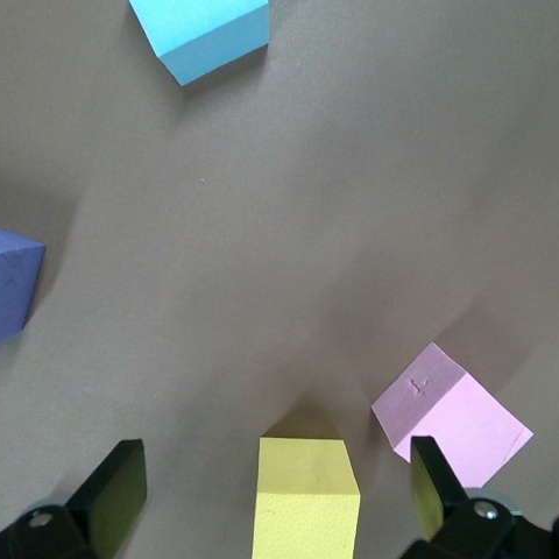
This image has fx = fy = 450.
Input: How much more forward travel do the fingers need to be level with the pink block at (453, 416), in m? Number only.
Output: 0.094
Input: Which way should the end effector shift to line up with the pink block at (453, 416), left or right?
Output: right
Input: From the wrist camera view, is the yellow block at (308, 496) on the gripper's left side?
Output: nope
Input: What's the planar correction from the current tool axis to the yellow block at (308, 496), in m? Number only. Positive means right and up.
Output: [0.012, -0.076]
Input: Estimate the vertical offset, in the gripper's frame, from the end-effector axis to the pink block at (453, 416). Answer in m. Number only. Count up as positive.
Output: -0.030
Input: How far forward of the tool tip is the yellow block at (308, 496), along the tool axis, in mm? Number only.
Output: 88
